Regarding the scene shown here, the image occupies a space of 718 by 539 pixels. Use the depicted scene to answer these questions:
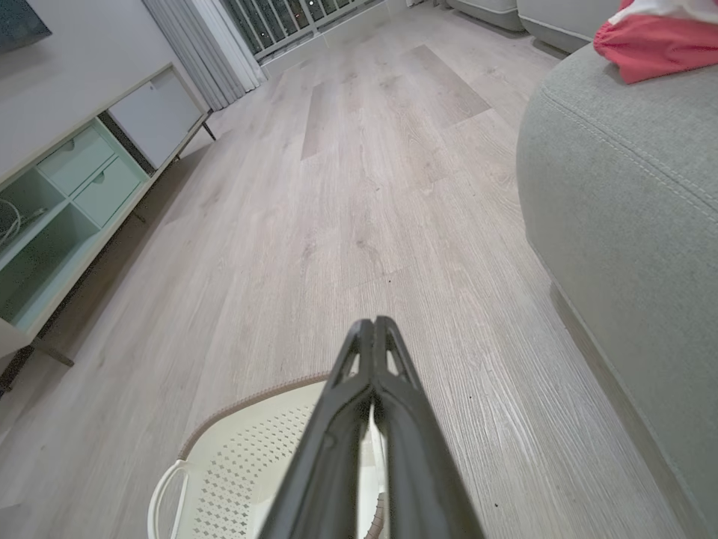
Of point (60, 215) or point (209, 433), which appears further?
point (60, 215)

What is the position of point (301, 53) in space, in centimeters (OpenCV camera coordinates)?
(-56.7, -214.7, 374.2)

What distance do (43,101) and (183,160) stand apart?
0.892m

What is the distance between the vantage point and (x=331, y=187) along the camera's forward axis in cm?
132.8

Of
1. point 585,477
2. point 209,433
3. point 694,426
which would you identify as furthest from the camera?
point 209,433

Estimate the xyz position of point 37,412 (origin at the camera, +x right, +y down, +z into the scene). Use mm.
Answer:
(-969, 432, 1129)

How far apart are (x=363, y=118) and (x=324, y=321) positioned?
3.904 feet

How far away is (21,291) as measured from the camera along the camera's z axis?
1.417 m

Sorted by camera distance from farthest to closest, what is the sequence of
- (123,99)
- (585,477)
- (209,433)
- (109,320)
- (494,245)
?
(123,99) → (109,320) → (494,245) → (209,433) → (585,477)

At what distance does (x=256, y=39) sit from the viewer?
12.356 feet

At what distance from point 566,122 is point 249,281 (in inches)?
36.53

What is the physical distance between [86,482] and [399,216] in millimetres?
948

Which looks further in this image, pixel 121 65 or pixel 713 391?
pixel 121 65

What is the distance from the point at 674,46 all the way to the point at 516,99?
1.036 metres

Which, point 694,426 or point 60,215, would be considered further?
point 60,215

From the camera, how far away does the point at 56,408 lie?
1.095m

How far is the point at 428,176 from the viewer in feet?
3.588

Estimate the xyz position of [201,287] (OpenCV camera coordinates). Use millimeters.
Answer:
(-505, 59, 1224)

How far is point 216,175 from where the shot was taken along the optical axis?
2.090m

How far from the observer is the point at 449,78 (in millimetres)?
1606

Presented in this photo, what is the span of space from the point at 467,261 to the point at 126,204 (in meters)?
1.553

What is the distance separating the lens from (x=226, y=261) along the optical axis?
127.4 centimetres

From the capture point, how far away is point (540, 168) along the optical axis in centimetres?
40.2
